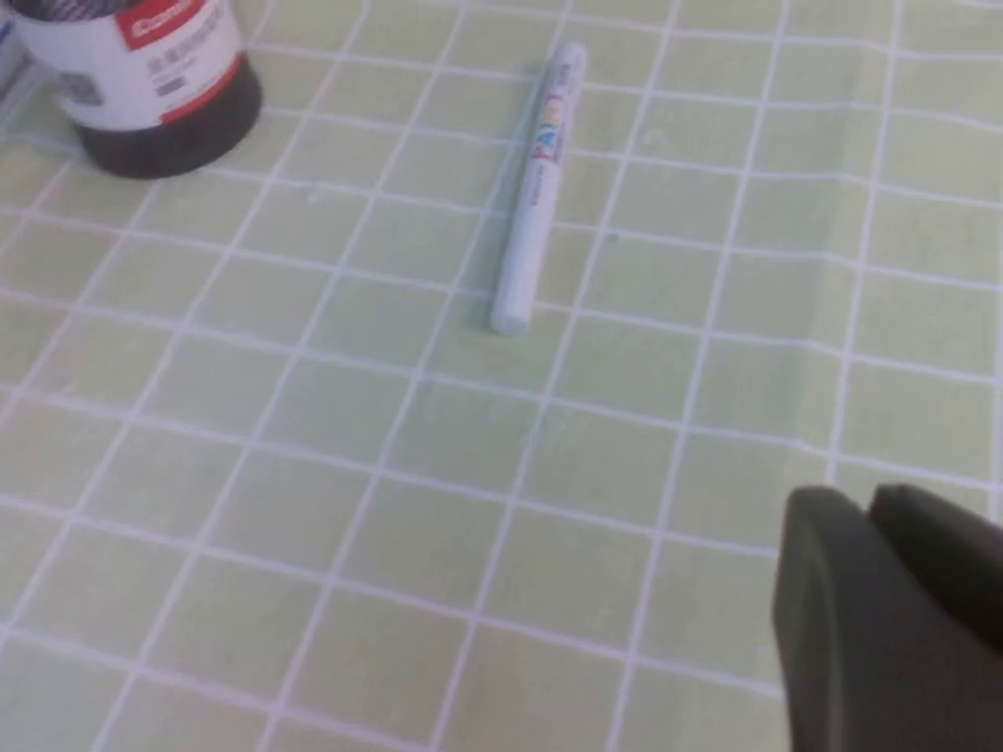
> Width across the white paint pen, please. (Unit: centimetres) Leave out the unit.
1.5
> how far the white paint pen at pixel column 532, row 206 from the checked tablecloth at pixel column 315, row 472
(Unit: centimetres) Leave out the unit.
13.7
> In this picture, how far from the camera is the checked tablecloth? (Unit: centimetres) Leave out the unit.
32.2
